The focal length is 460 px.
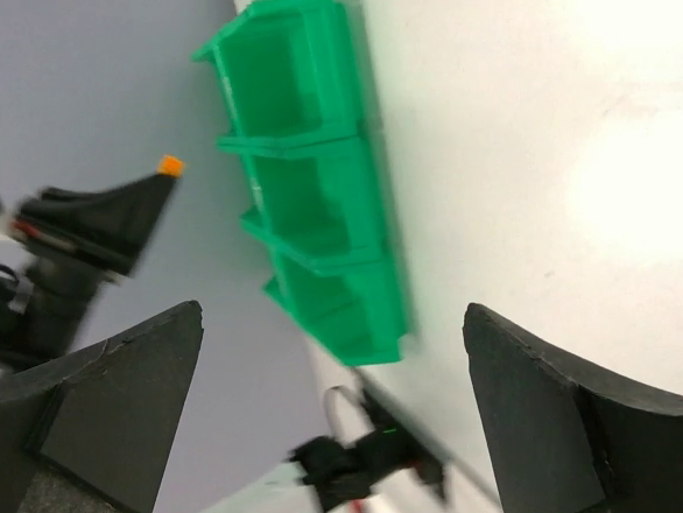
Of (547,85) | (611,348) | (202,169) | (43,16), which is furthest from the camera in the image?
(202,169)

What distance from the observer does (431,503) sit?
0.640 meters

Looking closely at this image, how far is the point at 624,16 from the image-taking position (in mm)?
204

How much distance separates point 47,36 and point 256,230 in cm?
35.5

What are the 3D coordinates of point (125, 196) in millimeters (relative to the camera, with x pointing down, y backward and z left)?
(-52, -400, 189)

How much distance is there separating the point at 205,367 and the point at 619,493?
79.4 centimetres

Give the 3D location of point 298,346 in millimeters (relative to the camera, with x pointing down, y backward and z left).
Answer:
(171, -868, 80)

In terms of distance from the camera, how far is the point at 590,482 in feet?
0.231

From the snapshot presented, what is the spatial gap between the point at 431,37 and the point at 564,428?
0.985 ft

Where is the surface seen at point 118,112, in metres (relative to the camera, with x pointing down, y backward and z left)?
(-0.199, -0.631, 0.308)

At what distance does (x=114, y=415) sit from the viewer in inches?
3.79

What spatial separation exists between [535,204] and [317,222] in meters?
0.322

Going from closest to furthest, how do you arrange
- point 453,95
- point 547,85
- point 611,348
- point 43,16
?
1. point 547,85
2. point 611,348
3. point 453,95
4. point 43,16

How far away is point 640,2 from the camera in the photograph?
0.646 feet

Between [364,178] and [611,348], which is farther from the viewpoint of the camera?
[364,178]

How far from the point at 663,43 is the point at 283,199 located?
42.4cm

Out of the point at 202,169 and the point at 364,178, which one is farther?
the point at 202,169

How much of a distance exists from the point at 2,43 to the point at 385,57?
1.630 feet

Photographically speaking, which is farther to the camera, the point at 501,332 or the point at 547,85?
the point at 547,85

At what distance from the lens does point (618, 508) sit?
0.066 metres

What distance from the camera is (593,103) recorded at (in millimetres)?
231

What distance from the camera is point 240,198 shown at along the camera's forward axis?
0.740 metres

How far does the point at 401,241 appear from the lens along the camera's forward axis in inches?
17.83
